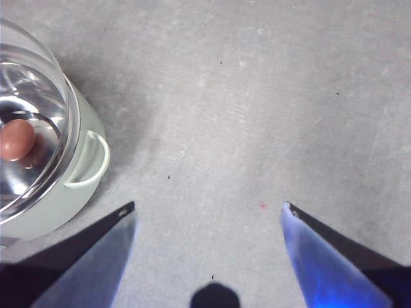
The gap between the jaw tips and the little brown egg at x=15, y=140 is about 14 inches.
